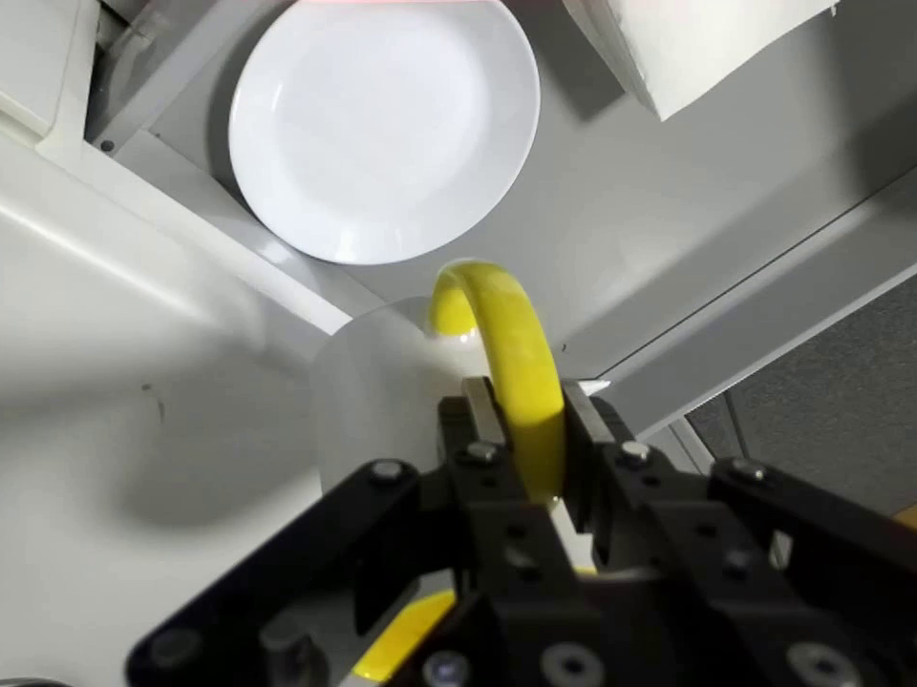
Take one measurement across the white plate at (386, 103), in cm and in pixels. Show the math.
Real span ≈ 18.7 cm
Edges: (229, 132), (534, 132)
Apparent span = 534 − 229 = 305 px
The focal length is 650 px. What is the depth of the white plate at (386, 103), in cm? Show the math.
Depth = focal length × real span / apparent span = 650 × 18.7 / 305 = 39.9 cm
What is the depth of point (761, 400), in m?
2.371
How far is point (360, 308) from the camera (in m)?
0.466
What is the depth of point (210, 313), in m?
0.227
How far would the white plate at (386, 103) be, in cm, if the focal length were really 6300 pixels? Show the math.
Depth = focal length × real span / apparent span = 6300 × 18.7 / 305 = 386.3 cm
